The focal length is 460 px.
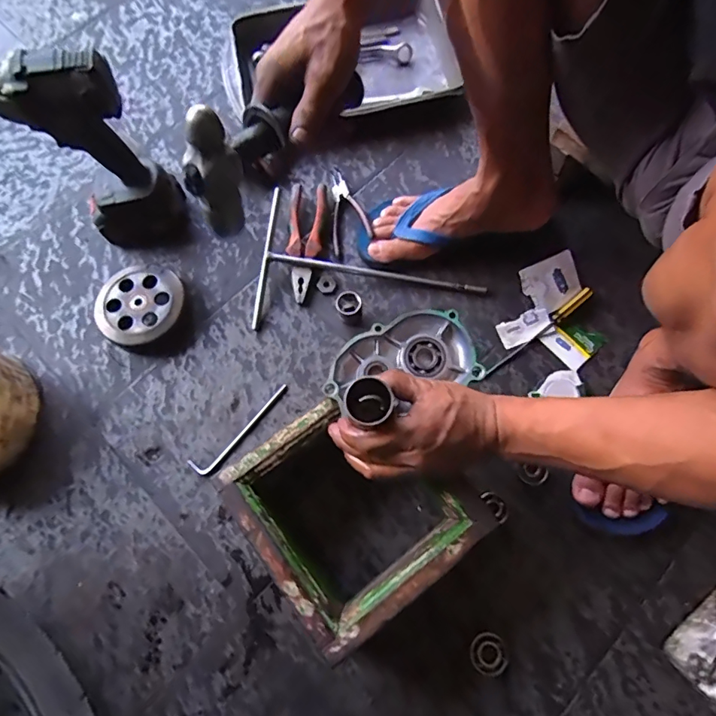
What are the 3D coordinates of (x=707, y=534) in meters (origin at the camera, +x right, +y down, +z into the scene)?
(0.387, 0.196, 0.513)

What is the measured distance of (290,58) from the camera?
37.3cm

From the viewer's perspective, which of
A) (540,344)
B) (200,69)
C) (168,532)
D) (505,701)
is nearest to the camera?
(505,701)

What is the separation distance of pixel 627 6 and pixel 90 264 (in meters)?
0.659

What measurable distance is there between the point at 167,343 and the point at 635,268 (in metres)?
0.628

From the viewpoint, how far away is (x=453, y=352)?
46.2 cm

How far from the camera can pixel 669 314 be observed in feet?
1.004

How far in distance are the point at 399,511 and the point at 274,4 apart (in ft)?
2.782

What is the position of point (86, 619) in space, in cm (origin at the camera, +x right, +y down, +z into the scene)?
(-29.5, 28.4, 50.3)

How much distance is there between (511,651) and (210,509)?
1.179 feet

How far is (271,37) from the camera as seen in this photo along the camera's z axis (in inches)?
30.17

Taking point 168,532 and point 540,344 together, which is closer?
point 168,532

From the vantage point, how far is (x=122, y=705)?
47.6 centimetres

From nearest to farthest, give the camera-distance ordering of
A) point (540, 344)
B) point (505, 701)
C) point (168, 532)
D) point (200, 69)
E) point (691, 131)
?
point (691, 131) < point (505, 701) < point (168, 532) < point (540, 344) < point (200, 69)

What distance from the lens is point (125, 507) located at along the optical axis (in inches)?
21.32

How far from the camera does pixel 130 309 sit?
23.16 inches

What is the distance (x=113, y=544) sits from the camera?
52.8 cm

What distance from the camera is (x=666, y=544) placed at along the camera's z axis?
1.683 ft

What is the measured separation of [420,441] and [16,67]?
1.650 ft

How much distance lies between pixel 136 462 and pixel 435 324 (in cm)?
39.3

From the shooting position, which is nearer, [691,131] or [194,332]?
[691,131]

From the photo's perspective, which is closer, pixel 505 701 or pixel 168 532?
pixel 505 701

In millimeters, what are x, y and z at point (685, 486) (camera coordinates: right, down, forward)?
(217, 85, 306)
